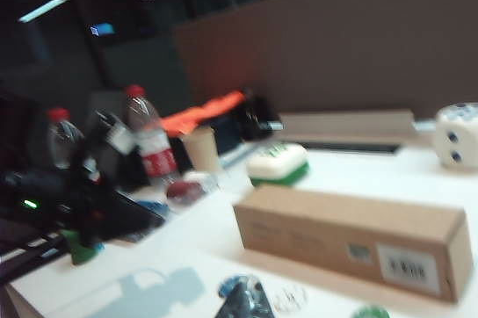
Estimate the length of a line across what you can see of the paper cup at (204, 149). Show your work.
Physical span ≈ 6.5 cm
Edge pixels: (187, 153), (216, 148)
Span in pixels = √((216 − 187)² + (153 − 148)²) = 29 px
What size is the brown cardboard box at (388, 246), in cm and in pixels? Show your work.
Physical span ≈ 29.2 cm
Edge pixels: (239, 228), (471, 257)
Span in pixels = √((471 − 239)² + (257 − 228)²) = 234 px
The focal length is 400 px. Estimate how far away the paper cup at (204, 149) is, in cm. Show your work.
Distance from the camera = focal length × physical span ÷ span in pixels = 400 × 6.5 ÷ 29 = 89.7 cm
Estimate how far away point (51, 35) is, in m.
2.797
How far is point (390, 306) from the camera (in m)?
0.396
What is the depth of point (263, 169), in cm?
71.1
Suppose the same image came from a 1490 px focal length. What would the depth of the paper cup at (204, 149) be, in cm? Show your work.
Distance from the camera = focal length × physical span ÷ span in pixels = 1490 × 6.5 ÷ 29 = 334.0 cm
